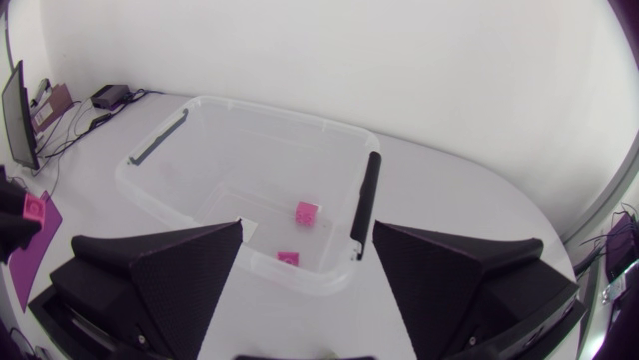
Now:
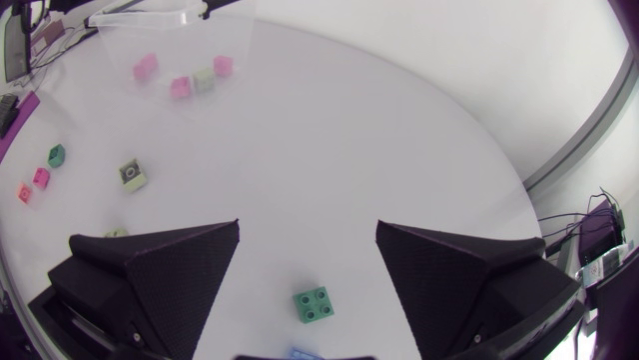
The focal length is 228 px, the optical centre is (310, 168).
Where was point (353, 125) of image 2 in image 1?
hidden
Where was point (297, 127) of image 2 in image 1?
hidden
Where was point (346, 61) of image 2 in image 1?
[417, 169]
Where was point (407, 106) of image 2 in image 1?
[477, 211]
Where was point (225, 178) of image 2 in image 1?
[359, 350]
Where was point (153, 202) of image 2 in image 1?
out of view
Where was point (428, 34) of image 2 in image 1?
[485, 121]
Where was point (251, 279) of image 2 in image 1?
out of view
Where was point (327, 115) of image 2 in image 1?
hidden
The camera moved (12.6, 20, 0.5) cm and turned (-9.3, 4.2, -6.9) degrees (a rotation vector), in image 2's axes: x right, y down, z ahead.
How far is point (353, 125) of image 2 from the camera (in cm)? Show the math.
Same point in image 1: hidden, so can't triangulate
Estimated depth ≈ 36.2 cm
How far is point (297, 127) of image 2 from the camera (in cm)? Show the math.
Same point in image 1: hidden, so can't triangulate
Estimated depth ≈ 33.5 cm
